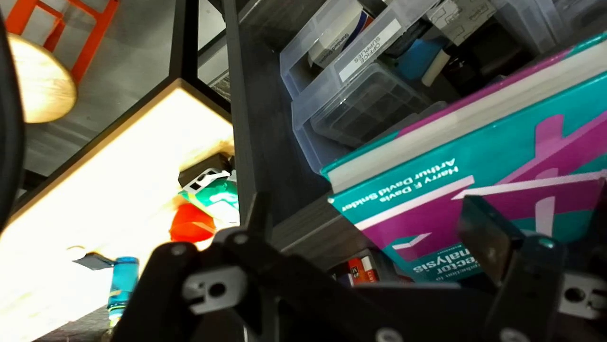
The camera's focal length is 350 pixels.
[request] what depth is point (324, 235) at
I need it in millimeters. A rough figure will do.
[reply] around 277 millimeters
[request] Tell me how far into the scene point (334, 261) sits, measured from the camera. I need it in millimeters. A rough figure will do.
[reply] around 320 millimeters
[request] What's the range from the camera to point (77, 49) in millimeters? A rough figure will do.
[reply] around 1603 millimeters
